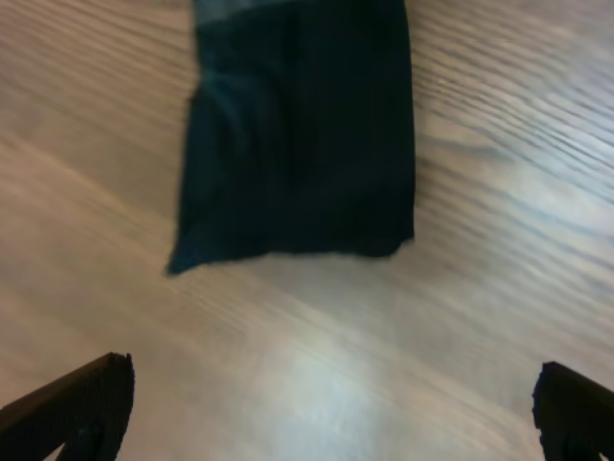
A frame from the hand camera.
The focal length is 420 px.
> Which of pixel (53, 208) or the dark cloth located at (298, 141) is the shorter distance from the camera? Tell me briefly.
The nearer one is the dark cloth located at (298, 141).
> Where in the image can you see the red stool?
This photo doesn't show any red stool.
